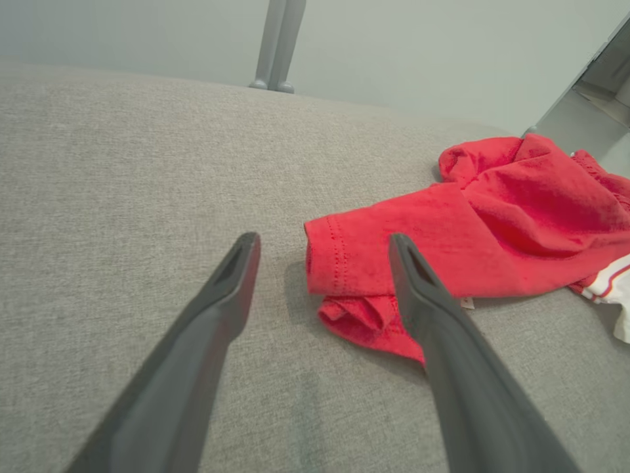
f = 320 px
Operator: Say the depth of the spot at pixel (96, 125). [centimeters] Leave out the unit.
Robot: 22.0
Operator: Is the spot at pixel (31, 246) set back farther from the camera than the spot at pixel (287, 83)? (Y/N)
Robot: N.
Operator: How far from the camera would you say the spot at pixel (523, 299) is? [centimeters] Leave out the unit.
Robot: 24.9
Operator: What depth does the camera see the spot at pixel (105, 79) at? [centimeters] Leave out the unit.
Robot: 26.5
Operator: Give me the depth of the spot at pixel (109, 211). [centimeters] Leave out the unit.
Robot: 17.7
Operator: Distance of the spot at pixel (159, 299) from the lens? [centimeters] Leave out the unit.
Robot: 15.7
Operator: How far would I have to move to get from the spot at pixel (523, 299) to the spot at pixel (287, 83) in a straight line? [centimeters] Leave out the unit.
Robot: 60.2
